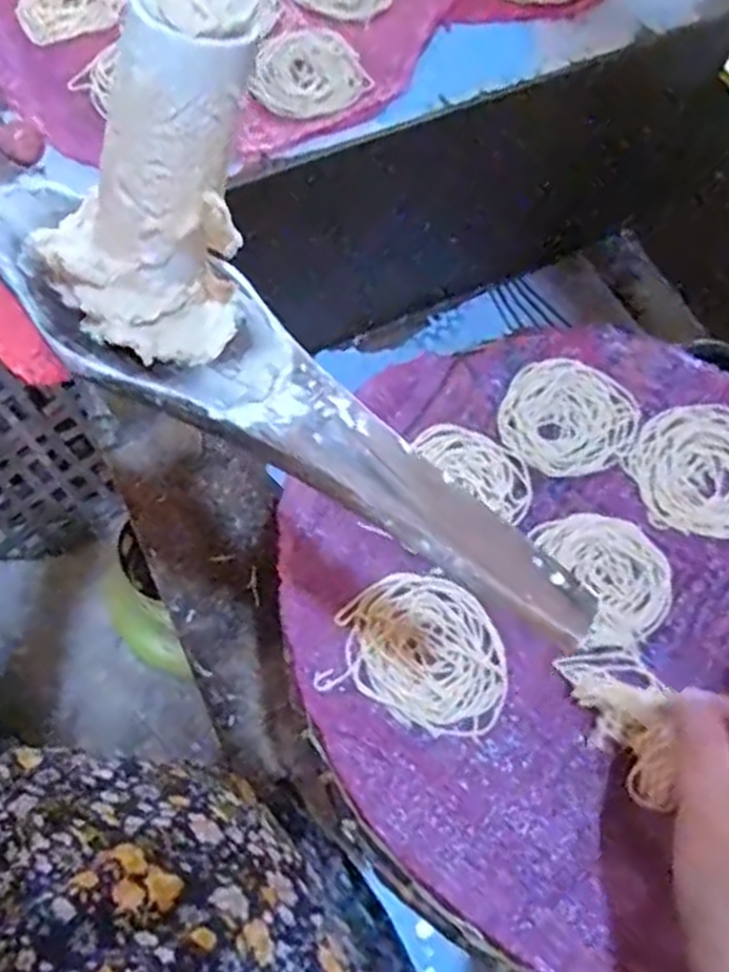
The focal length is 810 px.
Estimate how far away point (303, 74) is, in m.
0.526
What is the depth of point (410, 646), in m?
0.409
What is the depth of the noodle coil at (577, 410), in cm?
47.0
